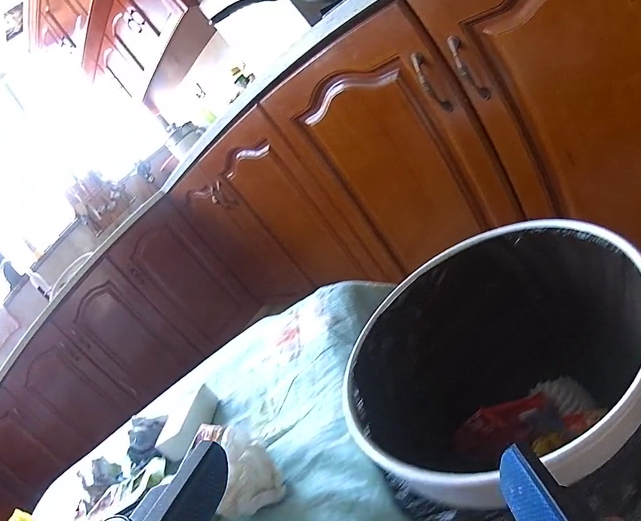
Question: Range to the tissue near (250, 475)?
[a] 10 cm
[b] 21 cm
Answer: [b] 21 cm

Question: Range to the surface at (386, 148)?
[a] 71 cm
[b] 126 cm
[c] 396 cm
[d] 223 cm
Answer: [a] 71 cm

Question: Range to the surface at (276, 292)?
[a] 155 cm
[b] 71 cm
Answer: [a] 155 cm

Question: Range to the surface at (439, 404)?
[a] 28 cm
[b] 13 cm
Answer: [a] 28 cm

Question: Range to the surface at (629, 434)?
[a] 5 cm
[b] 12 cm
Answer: [b] 12 cm

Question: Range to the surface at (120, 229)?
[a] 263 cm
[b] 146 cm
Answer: [b] 146 cm

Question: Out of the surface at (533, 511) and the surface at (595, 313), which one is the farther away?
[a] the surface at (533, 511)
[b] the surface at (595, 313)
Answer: [b] the surface at (595, 313)

